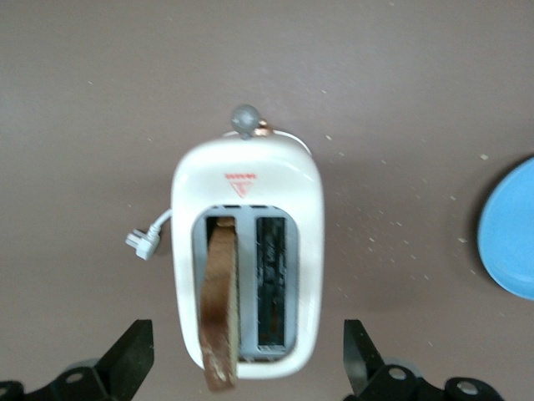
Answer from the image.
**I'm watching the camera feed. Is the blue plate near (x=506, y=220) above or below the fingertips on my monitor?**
In the picture, the blue plate near (x=506, y=220) is above the fingertips.

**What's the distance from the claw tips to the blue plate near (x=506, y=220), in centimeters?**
40.2 cm in a straight line.

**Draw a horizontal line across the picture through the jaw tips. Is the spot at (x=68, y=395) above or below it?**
In the picture, the spot at (x=68, y=395) is below the jaw tips.

